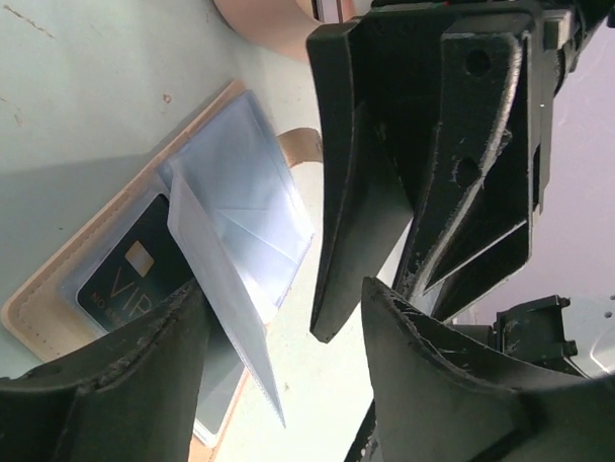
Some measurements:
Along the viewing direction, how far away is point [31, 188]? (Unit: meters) approximately 0.129 meters
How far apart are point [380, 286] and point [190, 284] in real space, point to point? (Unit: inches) approximately 2.3 inches
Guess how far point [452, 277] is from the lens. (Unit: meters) approximately 0.176 meters
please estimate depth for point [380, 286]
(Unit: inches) approximately 5.2 inches
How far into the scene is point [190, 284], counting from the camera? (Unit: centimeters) approximately 13.5 centimeters
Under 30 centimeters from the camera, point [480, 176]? yes
